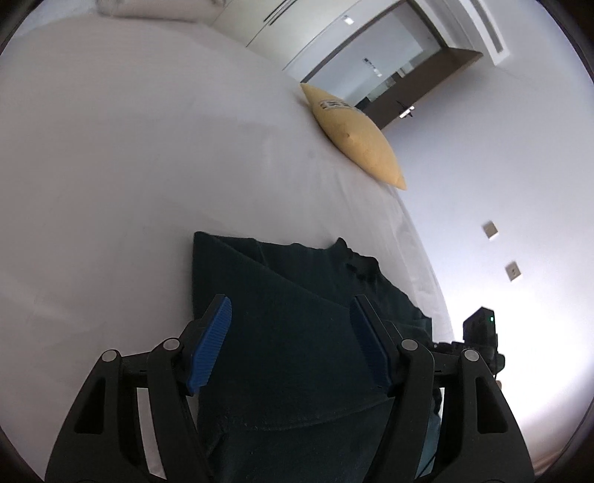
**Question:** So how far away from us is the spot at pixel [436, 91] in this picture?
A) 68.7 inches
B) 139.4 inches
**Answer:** A

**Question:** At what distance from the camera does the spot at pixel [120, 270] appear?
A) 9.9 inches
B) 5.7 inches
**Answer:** B

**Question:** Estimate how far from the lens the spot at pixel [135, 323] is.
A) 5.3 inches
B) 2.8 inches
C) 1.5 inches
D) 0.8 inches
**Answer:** A

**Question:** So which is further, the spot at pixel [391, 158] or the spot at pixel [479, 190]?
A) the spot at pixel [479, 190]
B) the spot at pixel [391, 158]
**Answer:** A

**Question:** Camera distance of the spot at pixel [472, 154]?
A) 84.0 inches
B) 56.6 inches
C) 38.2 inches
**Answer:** B

